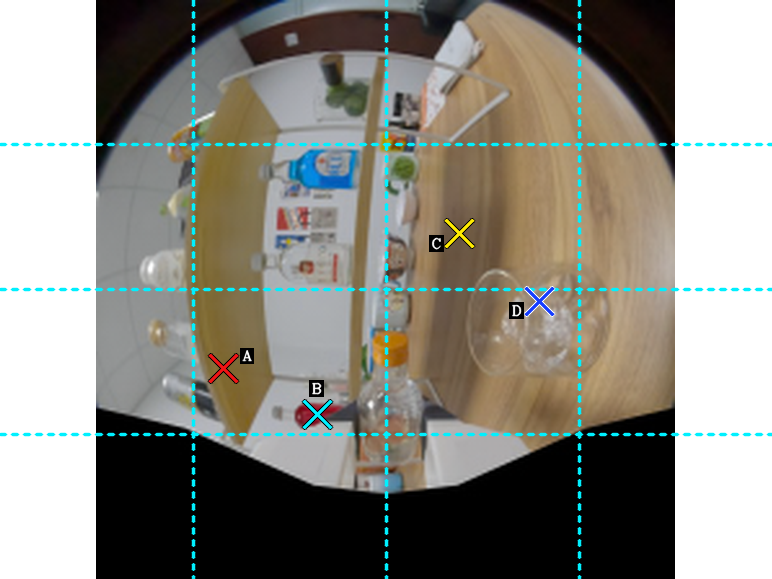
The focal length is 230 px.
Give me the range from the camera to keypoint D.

3.7 inches, roughly.

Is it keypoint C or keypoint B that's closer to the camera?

Keypoint B sits closer.

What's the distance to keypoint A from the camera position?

It's roughly 8.3 inches from the lens.

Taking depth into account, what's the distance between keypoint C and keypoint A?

About 15.1 inches apart.

